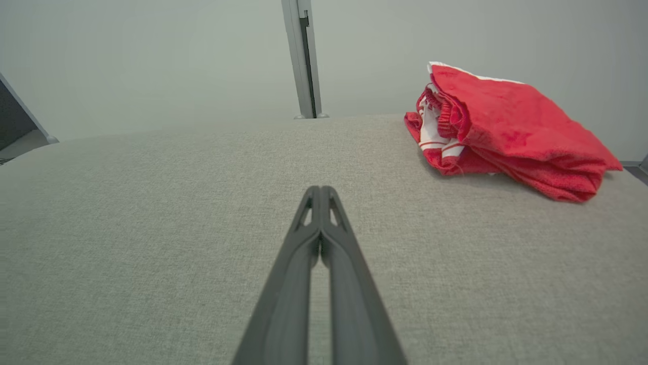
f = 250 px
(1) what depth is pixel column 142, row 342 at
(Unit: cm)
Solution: Approximately 17.1 centimetres.
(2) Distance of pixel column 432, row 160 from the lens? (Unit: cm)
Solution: Approximately 27.0 centimetres.
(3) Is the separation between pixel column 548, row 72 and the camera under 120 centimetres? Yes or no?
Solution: Yes.
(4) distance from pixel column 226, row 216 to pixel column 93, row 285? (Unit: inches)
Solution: Approximately 4.9 inches.
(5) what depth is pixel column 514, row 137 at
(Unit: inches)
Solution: Approximately 9.2 inches.
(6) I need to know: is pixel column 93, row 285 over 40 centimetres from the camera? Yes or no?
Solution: No.
